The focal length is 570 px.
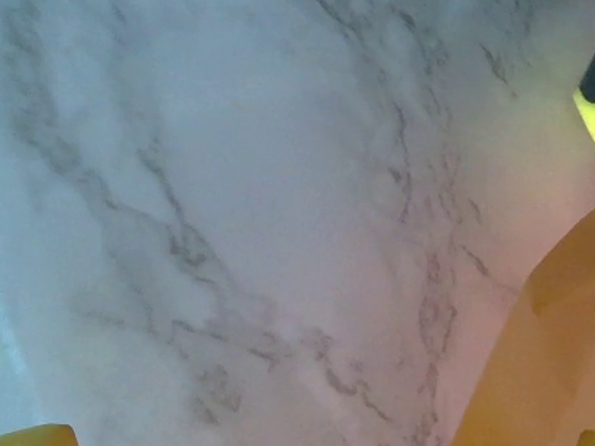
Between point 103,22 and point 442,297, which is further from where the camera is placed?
point 442,297

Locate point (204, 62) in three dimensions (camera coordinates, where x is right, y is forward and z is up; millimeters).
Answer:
(-22, 137, 38)

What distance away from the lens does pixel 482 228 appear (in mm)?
158

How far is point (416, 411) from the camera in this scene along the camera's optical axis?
15.9 centimetres

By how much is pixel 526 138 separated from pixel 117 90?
109 millimetres

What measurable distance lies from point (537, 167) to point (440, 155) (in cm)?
3.1

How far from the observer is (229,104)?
0.139m

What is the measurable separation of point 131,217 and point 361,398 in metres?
0.078

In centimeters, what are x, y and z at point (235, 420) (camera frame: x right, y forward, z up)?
(-1.6, 14.7, -5.1)

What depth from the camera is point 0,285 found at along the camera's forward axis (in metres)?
0.132

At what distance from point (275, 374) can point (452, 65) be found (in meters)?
0.094

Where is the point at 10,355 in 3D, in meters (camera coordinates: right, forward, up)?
(-0.067, 0.134, -0.031)

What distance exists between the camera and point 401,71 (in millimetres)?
148

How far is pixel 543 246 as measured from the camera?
16.3cm

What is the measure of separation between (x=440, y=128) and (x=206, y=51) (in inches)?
2.51

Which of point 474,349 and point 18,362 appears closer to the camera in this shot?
point 18,362

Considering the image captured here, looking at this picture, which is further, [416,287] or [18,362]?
[416,287]

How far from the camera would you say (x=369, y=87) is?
0.481ft

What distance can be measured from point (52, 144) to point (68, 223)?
0.018m

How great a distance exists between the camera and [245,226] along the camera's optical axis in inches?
5.64

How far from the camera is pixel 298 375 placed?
0.493ft
